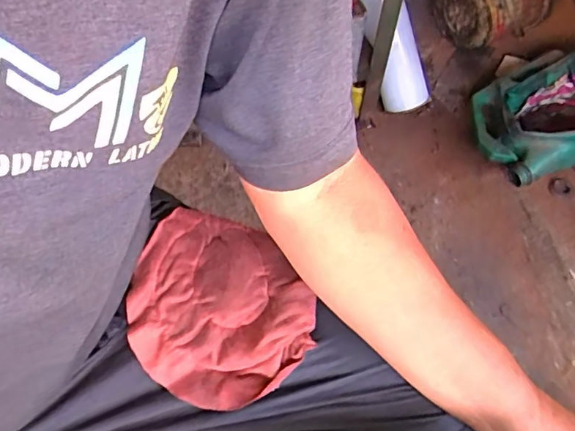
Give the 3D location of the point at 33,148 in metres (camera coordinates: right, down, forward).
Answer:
(-0.116, -0.031, 0.240)

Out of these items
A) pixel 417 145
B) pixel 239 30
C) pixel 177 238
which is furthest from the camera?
pixel 417 145

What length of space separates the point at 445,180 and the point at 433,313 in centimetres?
74.3

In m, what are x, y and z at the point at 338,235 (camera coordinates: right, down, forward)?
(0.034, 0.013, 0.344)

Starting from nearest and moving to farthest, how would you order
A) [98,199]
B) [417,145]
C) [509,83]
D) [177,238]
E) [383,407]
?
[98,199], [383,407], [177,238], [509,83], [417,145]

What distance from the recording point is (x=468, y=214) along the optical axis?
0.990 m

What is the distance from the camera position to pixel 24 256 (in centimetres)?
27.0

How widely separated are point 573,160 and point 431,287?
724 mm

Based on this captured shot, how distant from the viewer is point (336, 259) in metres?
0.343

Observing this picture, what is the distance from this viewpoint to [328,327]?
40.1 centimetres

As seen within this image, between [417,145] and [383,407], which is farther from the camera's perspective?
[417,145]

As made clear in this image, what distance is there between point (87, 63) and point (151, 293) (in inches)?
8.73

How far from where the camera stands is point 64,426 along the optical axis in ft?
1.266

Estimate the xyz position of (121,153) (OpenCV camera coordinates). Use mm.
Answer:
(-87, -33, 273)

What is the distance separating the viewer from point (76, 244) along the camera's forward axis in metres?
0.303

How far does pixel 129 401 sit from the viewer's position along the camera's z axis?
39.2 centimetres

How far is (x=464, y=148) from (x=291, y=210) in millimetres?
797

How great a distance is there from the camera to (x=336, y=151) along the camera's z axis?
0.335 metres

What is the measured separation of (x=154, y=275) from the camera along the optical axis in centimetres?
40.5

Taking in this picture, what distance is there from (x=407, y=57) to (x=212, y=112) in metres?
0.800

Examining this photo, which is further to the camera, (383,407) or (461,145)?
(461,145)
